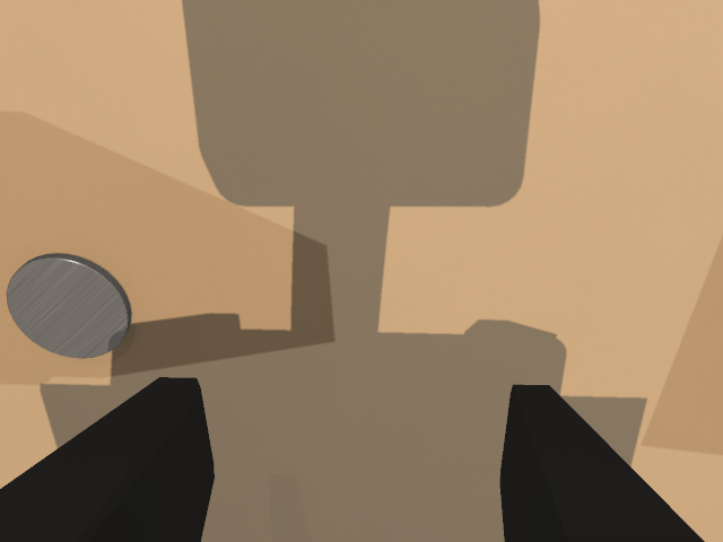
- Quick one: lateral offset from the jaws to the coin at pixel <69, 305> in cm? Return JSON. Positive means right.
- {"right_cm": -5.0}
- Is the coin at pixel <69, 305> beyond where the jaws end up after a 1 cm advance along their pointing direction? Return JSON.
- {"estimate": true}
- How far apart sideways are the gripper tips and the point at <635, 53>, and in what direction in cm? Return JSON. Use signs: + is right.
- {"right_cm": 3.9}
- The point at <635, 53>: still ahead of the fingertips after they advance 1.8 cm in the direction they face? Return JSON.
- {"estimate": true}
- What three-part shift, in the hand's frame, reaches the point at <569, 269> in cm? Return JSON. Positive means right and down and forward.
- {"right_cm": 3.4, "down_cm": -0.9, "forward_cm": 2.8}
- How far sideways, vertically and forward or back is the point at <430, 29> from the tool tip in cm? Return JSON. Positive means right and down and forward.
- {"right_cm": 1.0, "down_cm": -4.7, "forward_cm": 3.0}
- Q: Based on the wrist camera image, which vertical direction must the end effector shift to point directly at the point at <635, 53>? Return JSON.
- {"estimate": "up"}
